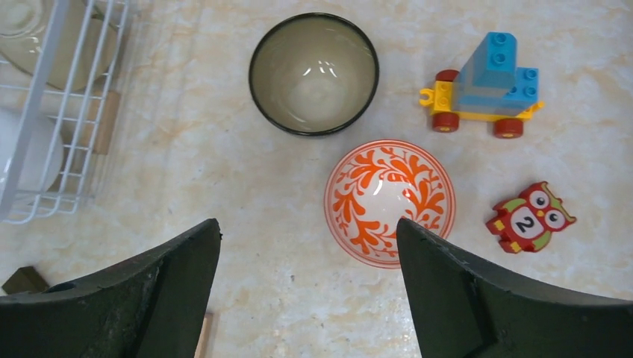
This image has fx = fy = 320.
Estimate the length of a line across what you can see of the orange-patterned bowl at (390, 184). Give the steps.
True size ≈ 11.4 cm
Edges: (334, 235), (441, 167)
Apparent size = √((441 - 334)² + (235 - 167)²) = 127 px
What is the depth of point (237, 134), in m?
0.369
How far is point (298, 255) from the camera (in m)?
0.343
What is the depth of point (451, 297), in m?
0.092
